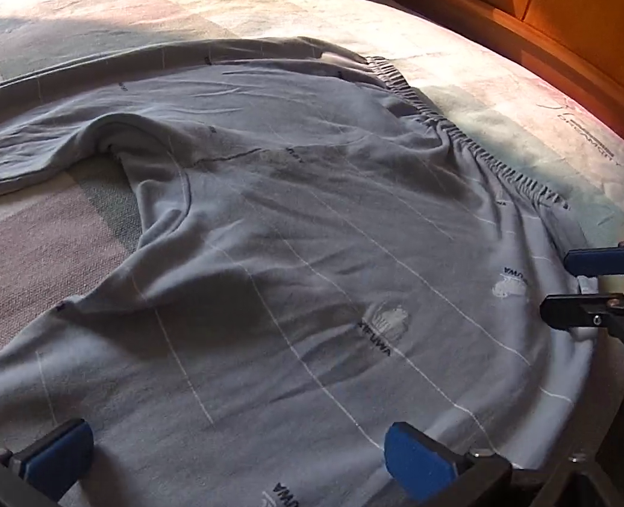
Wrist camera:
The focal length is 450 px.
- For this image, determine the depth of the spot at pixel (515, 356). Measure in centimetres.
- 20.9 cm
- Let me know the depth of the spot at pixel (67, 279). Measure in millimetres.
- 180 mm
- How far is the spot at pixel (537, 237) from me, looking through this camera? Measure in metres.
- 0.283 m
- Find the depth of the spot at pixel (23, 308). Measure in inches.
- 6.4 in
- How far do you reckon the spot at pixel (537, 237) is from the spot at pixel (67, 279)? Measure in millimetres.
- 285 mm
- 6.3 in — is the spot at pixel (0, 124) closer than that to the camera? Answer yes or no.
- no
